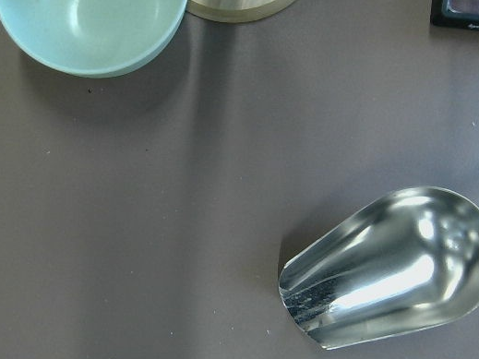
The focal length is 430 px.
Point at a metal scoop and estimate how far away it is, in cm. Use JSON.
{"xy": [392, 269], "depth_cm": 32.1}
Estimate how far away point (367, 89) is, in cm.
36.3
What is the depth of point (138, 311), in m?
0.363
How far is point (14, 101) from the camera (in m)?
0.375
